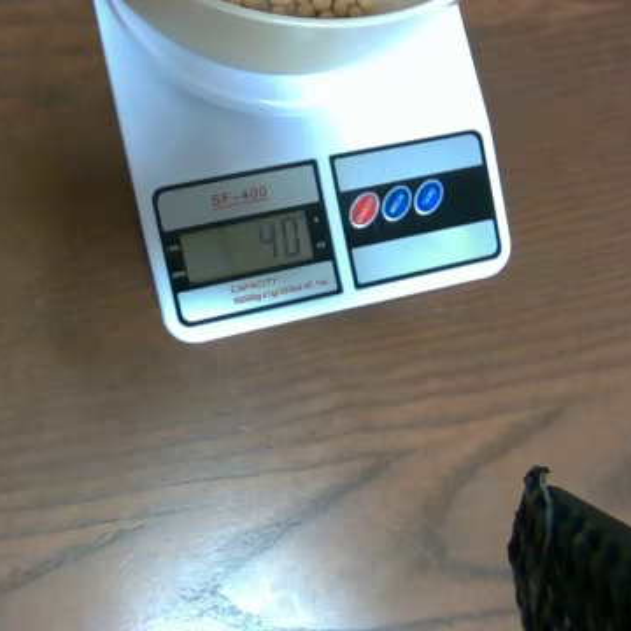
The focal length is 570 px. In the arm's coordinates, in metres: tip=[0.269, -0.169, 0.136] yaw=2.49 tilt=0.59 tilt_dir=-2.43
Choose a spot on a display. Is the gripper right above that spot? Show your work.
Display: pixel (258, 244)
Spot straight below the gripper: (200, 437)
Error right in the picture ≈ 0.020 m
Error up in the picture ≈ 0.078 m
Picture right, in the arm's axes = (cos(yaw), sin(yaw)) = (cos(2.49), sin(2.49)) = (-0.795, 0.606)
Picture up, in the arm's axes = (-sin(yaw), cos(yaw)) = (-0.606, -0.795)
Move = error right · picture right + error up · picture up = 0.020 · (-0.795, 0.606) + 0.078 · (-0.606, -0.795) = (-0.063, -0.050) m
Goal = tip + move = (0.269, -0.169) + (-0.063, -0.050) = (0.206, -0.219) m
Distance to move = √((-0.063)² + (-0.050)²) = 0.080 m
Lined up (within 0.02 m)? 0.080 ≥ 0.02, so no
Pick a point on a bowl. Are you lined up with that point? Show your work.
Bowl: pixel (255, 41)
Spot straight below the gripper: (200, 437)
Error right in the picture ≈ 0.008 m
Error up in the picture ≈ 0.121 m
Picture right, in the arm's axes = (cos(yaw), sin(yaw)) = (cos(2.49), sin(2.49)) = (-0.795, 0.606)
Picture up, in the arm's axes = (-sin(yaw), cos(yaw)) = (-0.606, -0.795)
Move = error right · picture right + error up · picture up = 0.008 · (-0.795, 0.606) + 0.121 · (-0.606, -0.795) = (-0.080, -0.091) m
Goal = tip + move = (0.269, -0.169) + (-0.080, -0.091) = (0.189, -0.260) m
Distance to move = √((-0.080)² + (-0.091)²) = 0.121 m
Lined up (within 0.02 m)? 0.121 ≥ 0.02, so no
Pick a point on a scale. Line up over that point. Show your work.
Scale: pixel (318, 184)
Spot straight below the gripper: (200, 437)
Error right in the picture ≈ 0.044 m
Error up in the picture ≈ 0.103 m
Picture right, in the arm's axes = (cos(yaw), sin(yaw)) = (cos(2.49), sin(2.49)) = (-0.795, 0.606)
Picture up, in the arm's axes = (-sin(yaw), cos(yaw)) = (-0.606, -0.795)
Move = error right · picture right + error up · picture up = 0.044 · (-0.795, 0.606) + 0.103 · (-0.606, -0.795) = (-0.097, -0.055) m
Goal = tip + move = (0.269, -0.169) + (-0.097, -0.055) = (0.172, -0.224) m
Distance to move = √((-0.097)² + (-0.055)²) = 0.112 m
Lined up before the move (within 0.02 m)? 0.112 ≥ 0.02, so no
